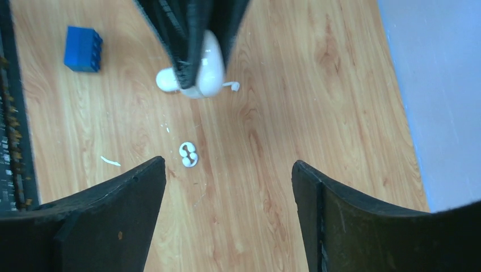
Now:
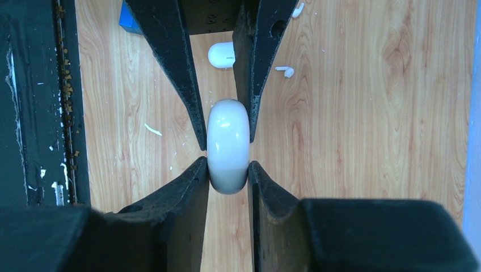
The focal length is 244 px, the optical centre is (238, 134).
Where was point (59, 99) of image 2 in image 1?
[6, 146]
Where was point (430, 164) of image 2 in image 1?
[383, 148]
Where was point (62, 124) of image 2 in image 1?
[9, 172]
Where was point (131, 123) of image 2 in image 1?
[87, 158]
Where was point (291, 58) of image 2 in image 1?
[236, 74]
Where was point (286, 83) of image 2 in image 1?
[235, 97]
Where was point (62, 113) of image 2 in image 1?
[10, 161]
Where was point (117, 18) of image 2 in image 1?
[62, 59]
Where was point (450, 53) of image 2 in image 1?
[370, 51]
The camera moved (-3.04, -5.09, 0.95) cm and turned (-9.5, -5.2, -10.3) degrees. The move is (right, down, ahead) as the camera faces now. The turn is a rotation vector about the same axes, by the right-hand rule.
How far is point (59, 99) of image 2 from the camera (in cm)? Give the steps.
Same point in image 1: (6, 146)
Lens distortion: small
Without the rotation = (6, 146) rotated by (9.5, 5.2, 10.3) degrees = (46, 69)
Parallax in y = 69 - 99 = -30 px
Pixels from centre = 69 - 134 = -65 px
Depth = (focal length * move down - pixels from centre * move ahead) / parallax = (244 * (-5.09) - (-65) * 0.95) / (-30) = (-1241.96 - (-61.75)) / (-30) = -1180.21 / (-30) = 39.3 cm
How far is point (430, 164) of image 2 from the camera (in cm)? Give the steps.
Same point in image 1: (383, 148)
Lens distortion: small
Without the rotation = (383, 148) rotated by (9.5, 5.2, 10.3) degrees = (412, 137)
Parallax in y = 137 - 164 = -27 px
Pixels from centre = 137 - 134 = 3 px
Depth = (focal length * move down - pixels from centre * move ahead) / parallax = (244 * (-5.09) - 3 * 0.95) / (-27) = (-1241.96 - 2.85) / (-27) = -1244.81 / (-27) = 46.1 cm
